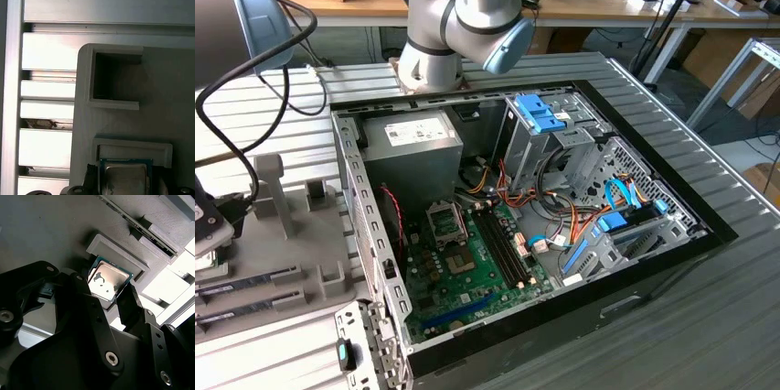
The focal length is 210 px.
The camera's distance to the spot at [28, 181] is greater than its distance to the cpu near [124, 185] by 3.8 cm.
The distance between the lens and the spot at [34, 142] is 18.0 cm.
From the spot at [171, 52] to the cpu near [124, 185] it is 10.3 cm.
